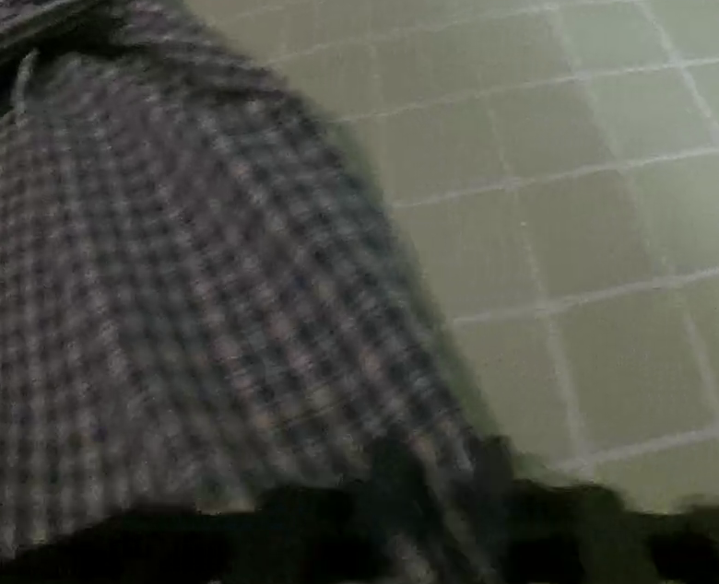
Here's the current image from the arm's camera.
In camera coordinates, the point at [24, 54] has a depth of 29.4 centimetres.
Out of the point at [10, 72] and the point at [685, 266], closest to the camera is the point at [685, 266].
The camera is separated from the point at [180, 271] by 20.3 centimetres.
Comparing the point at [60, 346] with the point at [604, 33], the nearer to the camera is the point at [60, 346].
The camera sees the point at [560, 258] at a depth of 19.4 centimetres.
